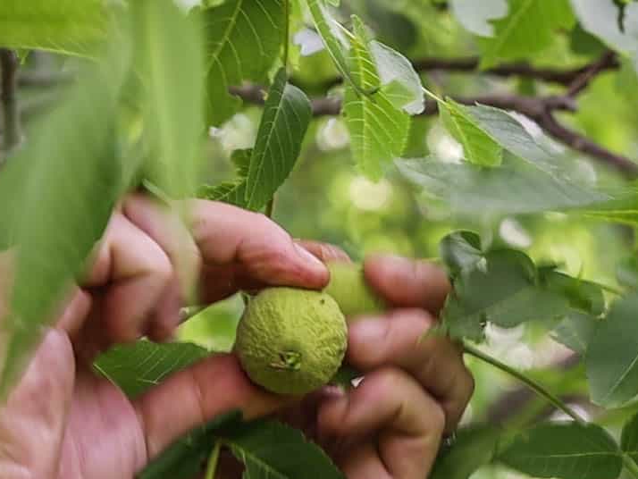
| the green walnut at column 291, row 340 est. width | 0.039 meters |
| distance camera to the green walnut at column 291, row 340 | 0.604 meters |
